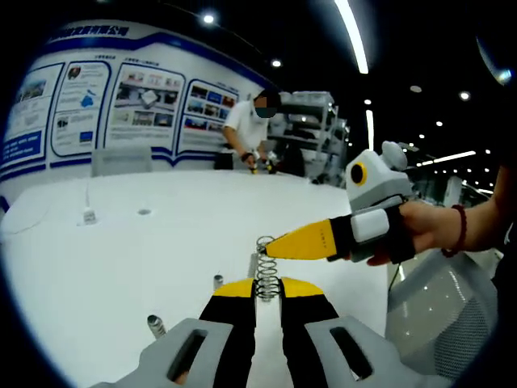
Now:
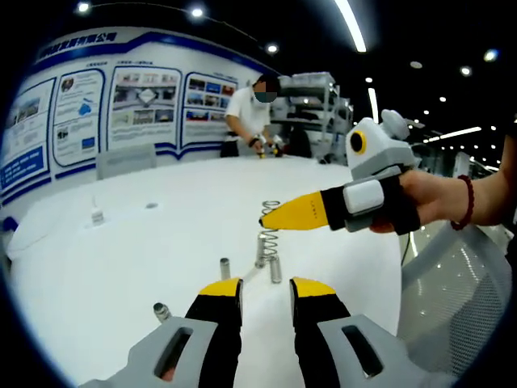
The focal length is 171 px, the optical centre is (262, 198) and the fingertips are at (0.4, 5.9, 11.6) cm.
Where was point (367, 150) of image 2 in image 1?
[367, 182]
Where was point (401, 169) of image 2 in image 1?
[402, 199]
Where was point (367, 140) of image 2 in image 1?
[367, 171]
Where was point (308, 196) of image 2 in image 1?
[317, 223]
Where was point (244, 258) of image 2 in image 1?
[236, 275]
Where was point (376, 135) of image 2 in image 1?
[376, 166]
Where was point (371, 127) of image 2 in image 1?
[371, 159]
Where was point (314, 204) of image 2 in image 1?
[323, 233]
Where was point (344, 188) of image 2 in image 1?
[352, 217]
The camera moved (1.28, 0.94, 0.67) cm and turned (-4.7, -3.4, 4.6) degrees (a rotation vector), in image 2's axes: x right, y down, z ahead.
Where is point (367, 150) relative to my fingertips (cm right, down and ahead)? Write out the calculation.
Match in image 1: (367, 182)
Lens distortion: too large to triangulate
Depth by eye ≈ 15.4 cm
Right of the camera ≈ 11.2 cm
Down from the camera ≈ -5.1 cm
From the fingertips = (right, down, depth) − fingertips = (11.2, -5.1, 15.4) − (0.4, 5.9, 11.6) = (10.8, -11.0, 3.8) cm
Would the fingertips close on that exact spot? no
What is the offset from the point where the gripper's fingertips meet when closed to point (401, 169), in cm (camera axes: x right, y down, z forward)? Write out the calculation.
Match in image 1: (402, 199)
Lens distortion: too large to triangulate
Depth by eye ≈ 12.8 cm
Right of the camera ≈ 13.8 cm
Down from the camera ≈ -2.9 cm
From the fingertips = (right, down, depth) − fingertips = (13.8, -2.9, 12.8) − (0.4, 5.9, 11.6) = (13.4, -8.8, 1.2) cm
Would the fingertips close on that exact spot? no
